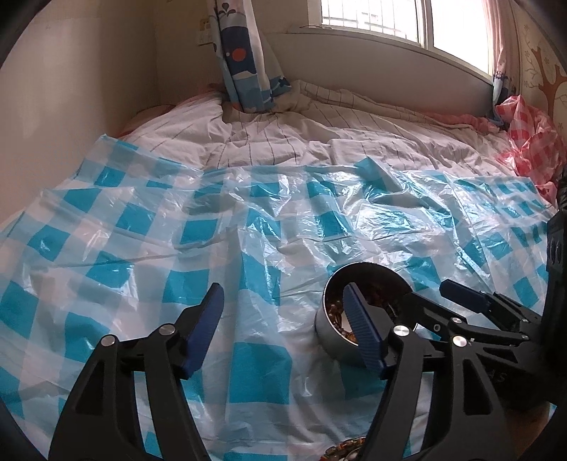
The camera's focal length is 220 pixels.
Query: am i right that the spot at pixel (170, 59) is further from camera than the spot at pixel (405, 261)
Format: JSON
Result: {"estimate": true}
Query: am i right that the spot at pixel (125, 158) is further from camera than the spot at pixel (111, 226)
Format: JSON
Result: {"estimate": true}
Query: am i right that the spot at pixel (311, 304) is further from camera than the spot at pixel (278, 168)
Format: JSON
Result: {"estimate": false}
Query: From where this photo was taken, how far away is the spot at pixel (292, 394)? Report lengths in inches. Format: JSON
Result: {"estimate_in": 5.9}
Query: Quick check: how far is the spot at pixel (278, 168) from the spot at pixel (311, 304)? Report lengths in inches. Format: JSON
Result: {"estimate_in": 12.6}
